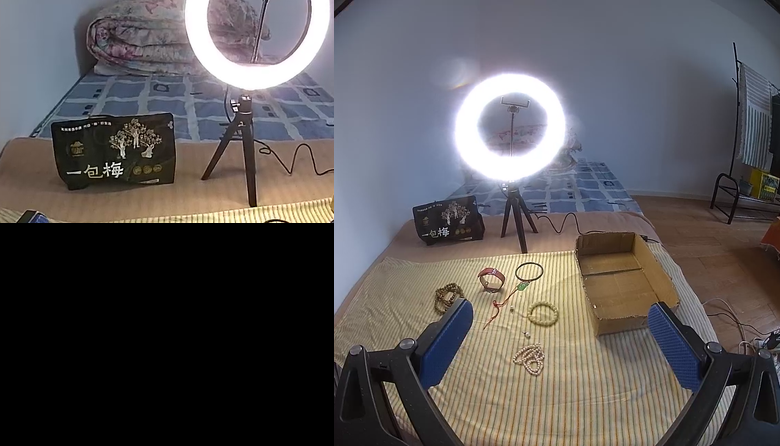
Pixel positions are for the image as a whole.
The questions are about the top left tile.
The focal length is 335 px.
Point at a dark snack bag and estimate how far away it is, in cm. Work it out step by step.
Pixel: (114, 152)
Edges: (54, 154), (176, 147)
Size in the image = √((176 − 54)² + (154 − 147)²) = 122 px
Real size ≈ 23.6 cm
Depth = focal length × real size ÷ size in the image = 335 × 23.6 ÷ 122 = 64.8 cm
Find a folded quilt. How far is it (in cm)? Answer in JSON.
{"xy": [140, 33], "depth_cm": 130.3}
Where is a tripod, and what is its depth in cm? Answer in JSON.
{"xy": [248, 140], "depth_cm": 60.8}
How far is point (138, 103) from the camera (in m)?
1.092
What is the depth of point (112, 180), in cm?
66.6
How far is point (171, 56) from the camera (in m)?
1.353
